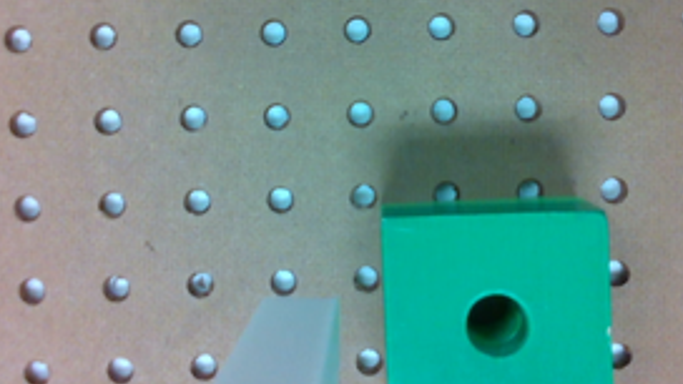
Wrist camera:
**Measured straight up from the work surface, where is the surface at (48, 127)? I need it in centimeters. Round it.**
0 cm

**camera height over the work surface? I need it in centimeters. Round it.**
23 cm

